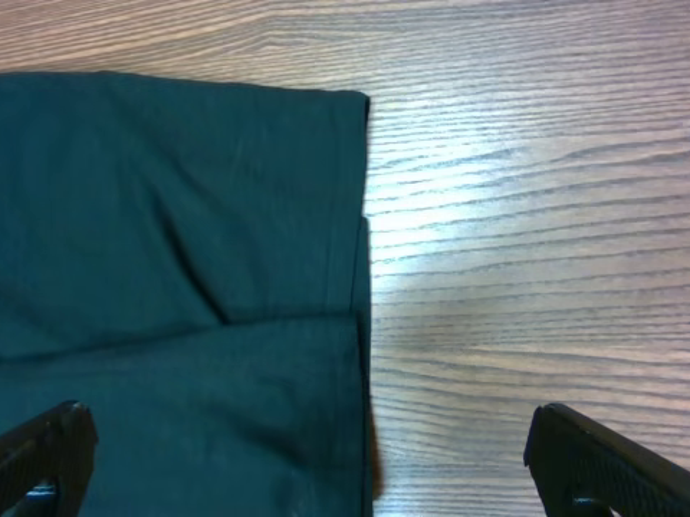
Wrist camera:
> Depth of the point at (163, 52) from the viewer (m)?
approximately 0.322 metres
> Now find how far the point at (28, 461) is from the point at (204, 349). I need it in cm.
approximately 24.9 centimetres
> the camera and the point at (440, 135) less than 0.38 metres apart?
yes
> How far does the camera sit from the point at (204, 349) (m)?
approximately 0.313 metres
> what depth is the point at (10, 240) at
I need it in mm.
approximately 340 millimetres
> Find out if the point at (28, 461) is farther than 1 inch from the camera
yes
